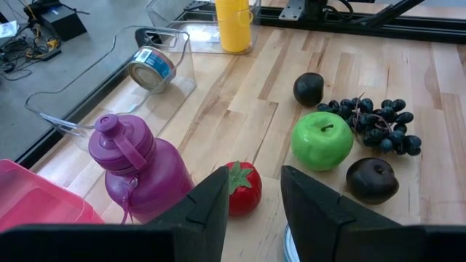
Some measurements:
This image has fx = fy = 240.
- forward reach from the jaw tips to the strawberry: 138 millimetres
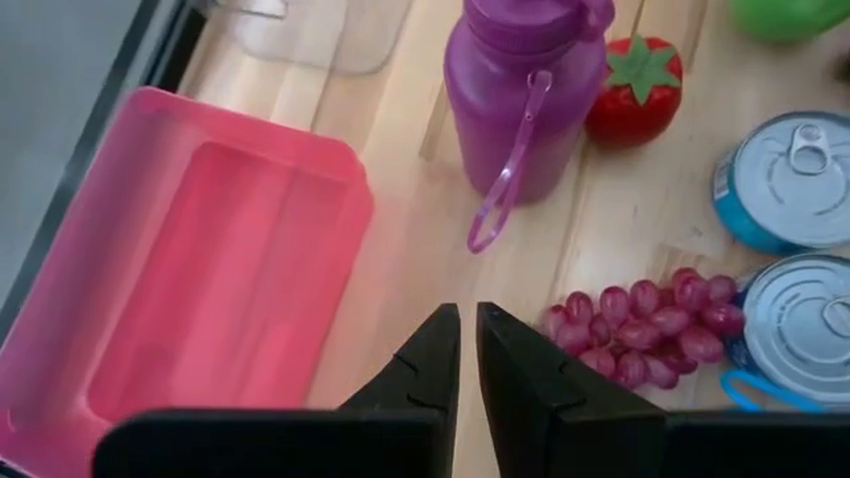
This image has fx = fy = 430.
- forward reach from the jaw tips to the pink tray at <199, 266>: 217 millimetres
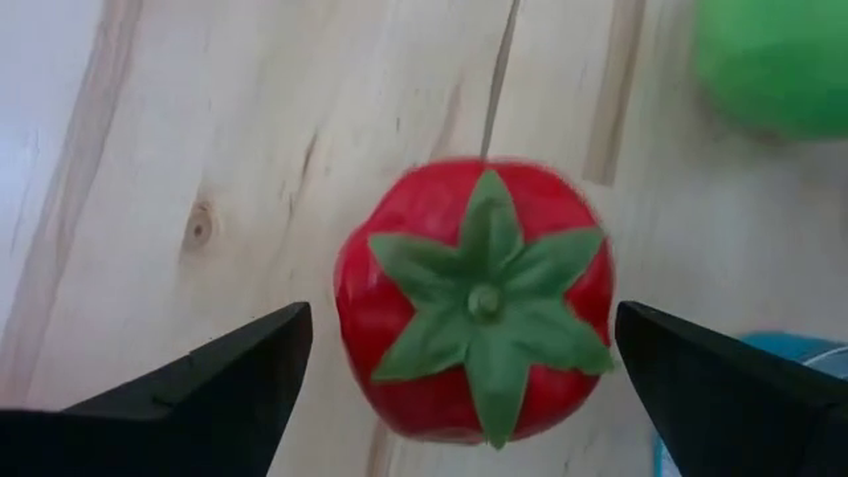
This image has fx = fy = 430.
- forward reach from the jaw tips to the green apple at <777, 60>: 19 millimetres
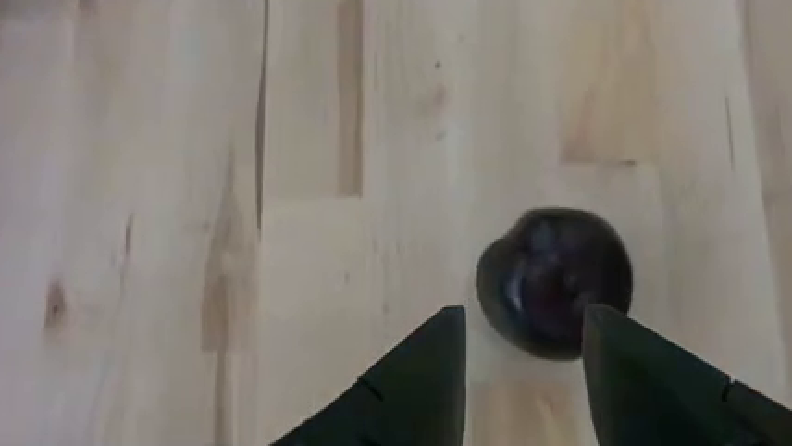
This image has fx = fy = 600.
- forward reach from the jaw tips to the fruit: 90 millimetres
